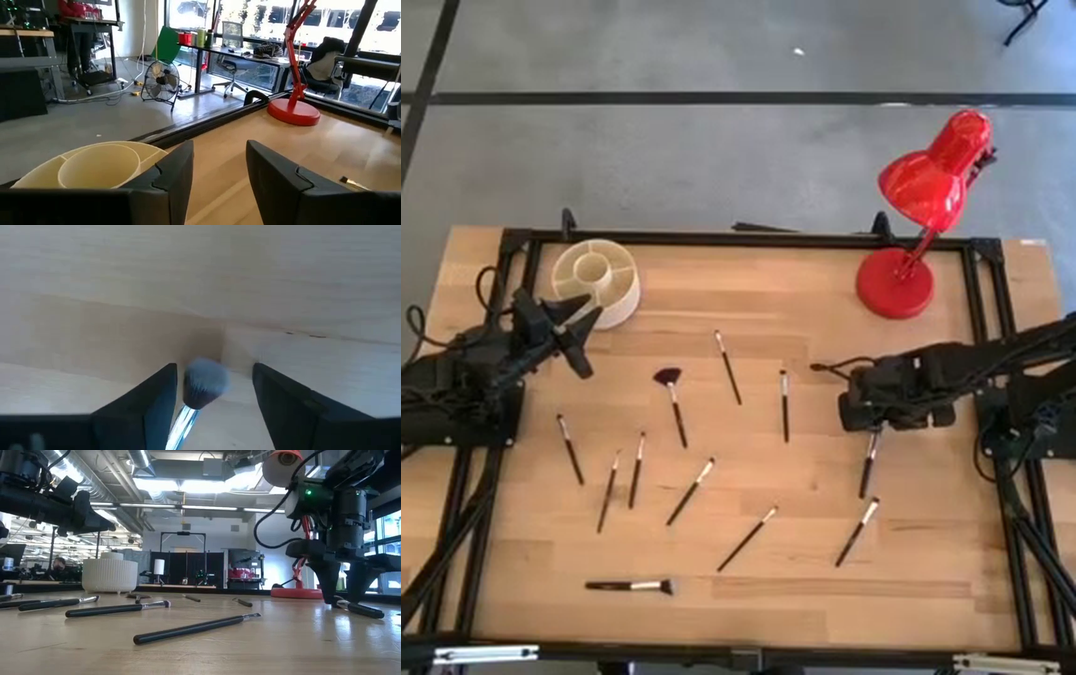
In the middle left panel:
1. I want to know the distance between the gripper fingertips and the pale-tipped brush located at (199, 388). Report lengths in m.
0.014 m
